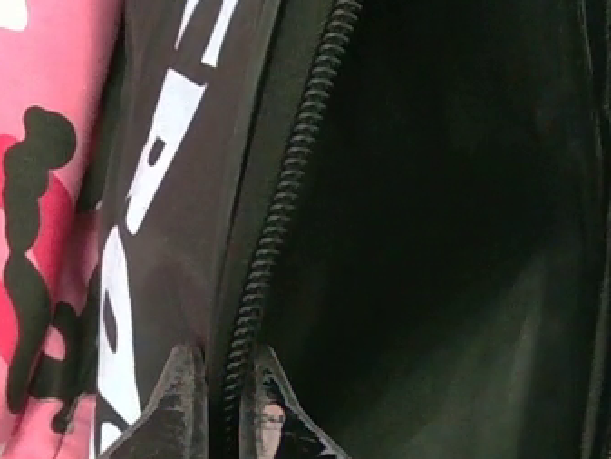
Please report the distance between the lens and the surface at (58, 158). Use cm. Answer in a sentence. The surface at (58, 158) is at a depth of 28.0 cm.
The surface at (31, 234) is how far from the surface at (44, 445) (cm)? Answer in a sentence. distance from the surface at (44, 445) to the surface at (31, 234) is roughly 8.0 cm
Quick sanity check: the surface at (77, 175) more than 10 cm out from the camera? yes
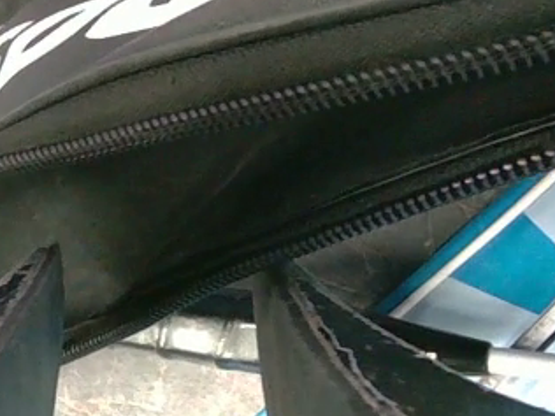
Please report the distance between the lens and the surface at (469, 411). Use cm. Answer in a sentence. The surface at (469, 411) is at a depth of 7.5 cm.
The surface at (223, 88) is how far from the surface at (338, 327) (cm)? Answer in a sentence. distance from the surface at (338, 327) to the surface at (223, 88) is roughly 4.5 cm
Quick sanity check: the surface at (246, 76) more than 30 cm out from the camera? no
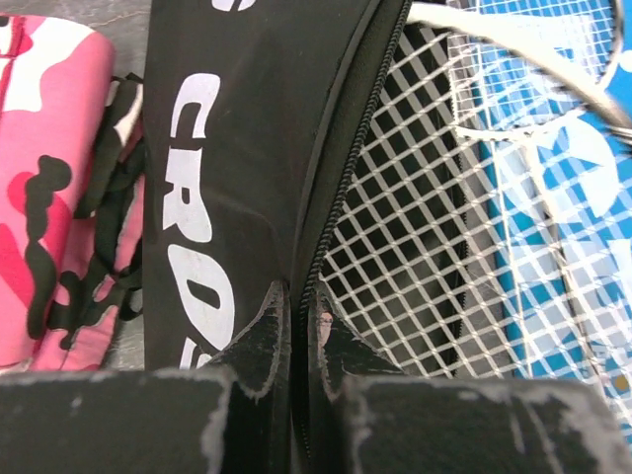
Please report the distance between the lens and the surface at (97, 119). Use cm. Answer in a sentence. The surface at (97, 119) is at a depth of 28.1 cm.
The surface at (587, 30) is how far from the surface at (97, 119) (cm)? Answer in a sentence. distance from the surface at (97, 119) to the surface at (587, 30) is roughly 39.0 cm
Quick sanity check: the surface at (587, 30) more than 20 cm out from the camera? yes
